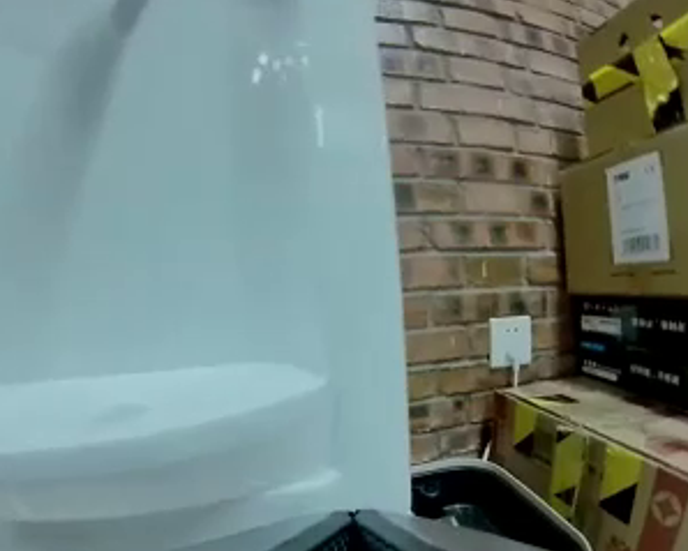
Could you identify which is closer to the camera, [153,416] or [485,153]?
[153,416]

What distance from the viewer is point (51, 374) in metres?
0.114

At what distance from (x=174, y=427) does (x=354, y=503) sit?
2.61 inches

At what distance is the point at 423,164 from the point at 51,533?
60.3 cm

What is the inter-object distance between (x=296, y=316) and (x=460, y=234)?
0.507m

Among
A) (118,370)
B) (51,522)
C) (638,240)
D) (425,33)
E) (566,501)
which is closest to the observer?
(51,522)

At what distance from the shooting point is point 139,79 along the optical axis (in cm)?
12.7

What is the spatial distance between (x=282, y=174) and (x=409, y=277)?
1.480ft

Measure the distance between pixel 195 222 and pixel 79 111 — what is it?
0.075 metres

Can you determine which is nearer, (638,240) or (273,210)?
(273,210)

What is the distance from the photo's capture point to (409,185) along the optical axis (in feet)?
1.837

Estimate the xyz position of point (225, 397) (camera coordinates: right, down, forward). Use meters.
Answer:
(-0.038, 0.038, 0.103)

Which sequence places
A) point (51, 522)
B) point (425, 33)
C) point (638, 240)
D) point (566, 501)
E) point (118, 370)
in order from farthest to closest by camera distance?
point (425, 33) → point (638, 240) → point (566, 501) → point (118, 370) → point (51, 522)

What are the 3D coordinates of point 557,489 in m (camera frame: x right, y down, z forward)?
(0.288, 0.276, 0.359)

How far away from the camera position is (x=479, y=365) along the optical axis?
56.0cm

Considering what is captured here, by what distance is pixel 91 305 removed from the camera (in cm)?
11.9

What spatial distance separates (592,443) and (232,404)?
1.387ft

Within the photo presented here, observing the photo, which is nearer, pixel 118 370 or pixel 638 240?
pixel 118 370

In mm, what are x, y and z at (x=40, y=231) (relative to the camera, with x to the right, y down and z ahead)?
(-123, -23, 118)

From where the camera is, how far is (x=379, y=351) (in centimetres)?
10.9

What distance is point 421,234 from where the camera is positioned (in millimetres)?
558

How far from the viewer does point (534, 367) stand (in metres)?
0.574

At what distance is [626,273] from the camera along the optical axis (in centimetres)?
44.5
